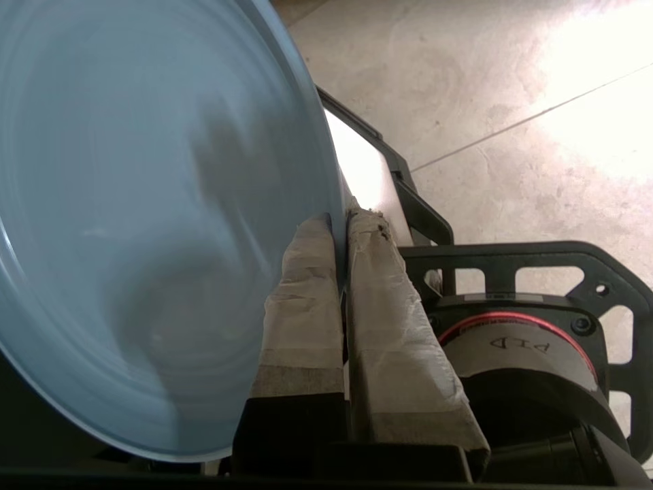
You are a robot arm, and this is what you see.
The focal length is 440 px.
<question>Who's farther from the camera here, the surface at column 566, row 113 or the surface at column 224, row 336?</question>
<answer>the surface at column 566, row 113</answer>
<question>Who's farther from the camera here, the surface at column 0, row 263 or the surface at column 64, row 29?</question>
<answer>the surface at column 0, row 263</answer>
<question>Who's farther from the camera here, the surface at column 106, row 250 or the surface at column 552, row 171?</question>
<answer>the surface at column 552, row 171</answer>
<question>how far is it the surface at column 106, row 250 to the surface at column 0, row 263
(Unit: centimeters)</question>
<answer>around 4.9 cm</answer>
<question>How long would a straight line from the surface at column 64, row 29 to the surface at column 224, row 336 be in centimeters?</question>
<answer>around 14.2 cm</answer>
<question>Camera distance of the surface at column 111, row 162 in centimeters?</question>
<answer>around 19.3 cm</answer>
